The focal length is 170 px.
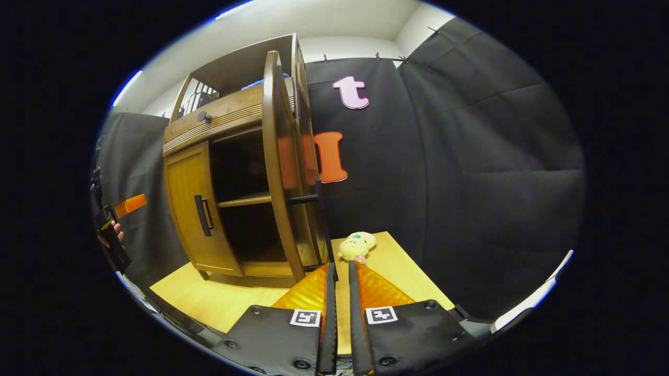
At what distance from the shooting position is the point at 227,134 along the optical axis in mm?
400

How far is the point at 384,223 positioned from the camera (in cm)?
100.9

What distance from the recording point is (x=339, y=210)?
1.02 metres

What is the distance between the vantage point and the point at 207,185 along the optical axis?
16.61 inches

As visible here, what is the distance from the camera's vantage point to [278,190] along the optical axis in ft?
0.47

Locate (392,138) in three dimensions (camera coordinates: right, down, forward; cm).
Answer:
(34.5, -36.6, 92.2)

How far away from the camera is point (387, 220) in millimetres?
1004

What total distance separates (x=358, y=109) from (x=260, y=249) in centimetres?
104.9

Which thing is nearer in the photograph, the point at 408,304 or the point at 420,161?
the point at 408,304

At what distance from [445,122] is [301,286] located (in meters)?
1.01

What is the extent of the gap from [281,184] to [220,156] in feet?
1.74

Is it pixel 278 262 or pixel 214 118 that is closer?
pixel 214 118

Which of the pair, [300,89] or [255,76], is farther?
[255,76]

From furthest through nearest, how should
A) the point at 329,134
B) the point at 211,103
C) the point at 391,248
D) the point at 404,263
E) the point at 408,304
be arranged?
the point at 329,134, the point at 391,248, the point at 404,263, the point at 211,103, the point at 408,304

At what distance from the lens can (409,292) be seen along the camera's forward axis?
1.310ft

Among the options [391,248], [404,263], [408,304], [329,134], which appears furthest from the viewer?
[329,134]

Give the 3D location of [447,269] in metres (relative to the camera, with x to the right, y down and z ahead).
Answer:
(0.696, 0.544, 0.761)

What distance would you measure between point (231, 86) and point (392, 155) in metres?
1.08

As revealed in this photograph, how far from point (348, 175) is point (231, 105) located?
2.471 ft

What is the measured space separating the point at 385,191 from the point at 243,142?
2.656ft

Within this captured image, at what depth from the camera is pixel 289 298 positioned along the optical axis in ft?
0.26

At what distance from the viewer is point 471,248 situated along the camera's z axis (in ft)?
2.10

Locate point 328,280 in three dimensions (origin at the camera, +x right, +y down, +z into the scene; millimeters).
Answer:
(-5, 70, 103)
